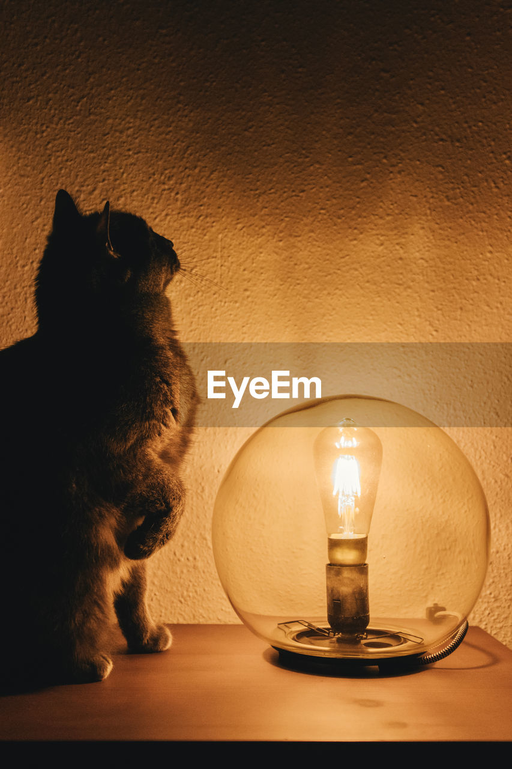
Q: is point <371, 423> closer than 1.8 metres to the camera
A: Yes.
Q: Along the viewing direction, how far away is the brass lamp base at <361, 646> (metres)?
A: 0.708 metres.
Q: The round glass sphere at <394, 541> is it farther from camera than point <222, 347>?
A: No.
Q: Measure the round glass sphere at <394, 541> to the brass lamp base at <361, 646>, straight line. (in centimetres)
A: 9.7 centimetres.
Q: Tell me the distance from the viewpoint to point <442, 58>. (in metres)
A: 0.907 metres.
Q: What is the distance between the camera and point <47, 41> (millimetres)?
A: 927 millimetres.
